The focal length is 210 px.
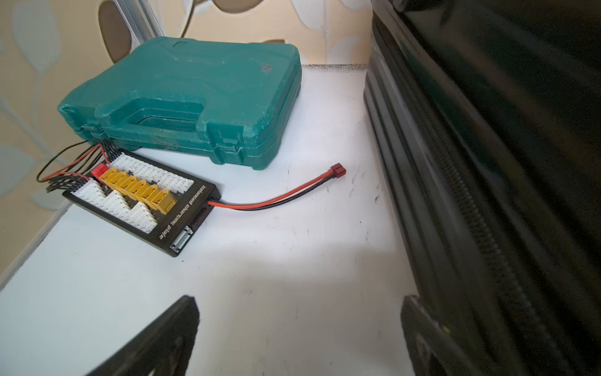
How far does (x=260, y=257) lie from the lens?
0.178 m

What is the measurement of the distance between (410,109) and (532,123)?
74 millimetres

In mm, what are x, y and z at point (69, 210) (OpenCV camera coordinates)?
(-233, 22, 213)

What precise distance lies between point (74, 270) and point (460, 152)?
287 millimetres

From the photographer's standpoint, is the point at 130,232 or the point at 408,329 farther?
the point at 130,232

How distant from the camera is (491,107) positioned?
0.267 feet

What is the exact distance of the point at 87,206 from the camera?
0.195m

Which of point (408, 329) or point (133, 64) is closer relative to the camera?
point (408, 329)

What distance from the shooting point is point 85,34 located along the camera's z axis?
293 mm

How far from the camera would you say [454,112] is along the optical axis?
0.322 ft

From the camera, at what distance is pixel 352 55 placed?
39.4 cm

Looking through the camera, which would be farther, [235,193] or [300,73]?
[300,73]

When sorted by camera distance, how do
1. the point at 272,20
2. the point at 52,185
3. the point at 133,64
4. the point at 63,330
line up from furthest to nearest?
1. the point at 272,20
2. the point at 133,64
3. the point at 52,185
4. the point at 63,330

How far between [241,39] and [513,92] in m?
0.429

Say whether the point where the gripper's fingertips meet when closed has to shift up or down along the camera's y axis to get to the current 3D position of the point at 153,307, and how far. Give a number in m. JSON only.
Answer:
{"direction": "down", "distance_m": 0.035}

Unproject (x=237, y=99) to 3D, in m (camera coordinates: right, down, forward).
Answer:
(-0.065, -0.085, 0.220)

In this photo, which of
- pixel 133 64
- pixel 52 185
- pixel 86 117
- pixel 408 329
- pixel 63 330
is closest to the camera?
pixel 408 329

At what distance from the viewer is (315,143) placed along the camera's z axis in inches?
10.13

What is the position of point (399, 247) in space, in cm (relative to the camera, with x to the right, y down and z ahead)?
(8.6, 4.8, 17.9)

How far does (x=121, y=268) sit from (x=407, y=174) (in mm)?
239

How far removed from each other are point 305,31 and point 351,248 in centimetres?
36.5

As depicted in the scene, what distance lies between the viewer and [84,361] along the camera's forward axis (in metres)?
0.141

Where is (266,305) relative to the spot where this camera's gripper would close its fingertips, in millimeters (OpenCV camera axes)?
(-24, 33, 61)

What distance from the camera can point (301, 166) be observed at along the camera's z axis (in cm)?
23.6

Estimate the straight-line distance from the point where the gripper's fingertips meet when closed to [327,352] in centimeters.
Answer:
7.0

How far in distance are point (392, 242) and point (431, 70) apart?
0.408 ft

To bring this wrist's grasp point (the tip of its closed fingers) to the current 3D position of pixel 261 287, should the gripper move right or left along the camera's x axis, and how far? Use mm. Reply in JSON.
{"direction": "left", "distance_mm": 30}
